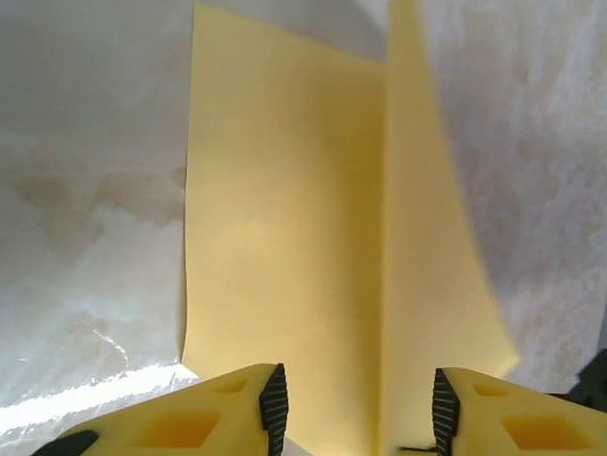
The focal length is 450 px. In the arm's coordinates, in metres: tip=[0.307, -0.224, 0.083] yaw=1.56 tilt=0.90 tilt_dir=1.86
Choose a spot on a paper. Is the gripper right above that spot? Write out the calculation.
Paper: at (335, 268)
Where the gripper would land: (189, 304)
Error right in the picture: about 0.063 m
Error up in the picture: about -0.004 m
Picture right, in the arm's axes = (cos(yaw), sin(yaw)) = (cos(1.56), sin(1.56)) = (0.011, 1.000)
Picture up, in the arm's axes = (-sin(yaw), cos(yaw)) = (-1.000, 0.011)
Move = error right * picture right + error up * picture up = 0.063 * (0.011, 1.000) + (-0.004) * (-1.000, 0.011) = (0.005, 0.063) m
New position = tip + move = (0.307, -0.224) + (0.005, 0.063) = (0.312, -0.161) m
Distance to move = sqrt(0.005^2 + 0.063^2) = 0.063 m
Lined up (within 0.02 m)? 0.063 >= 0.02, so no
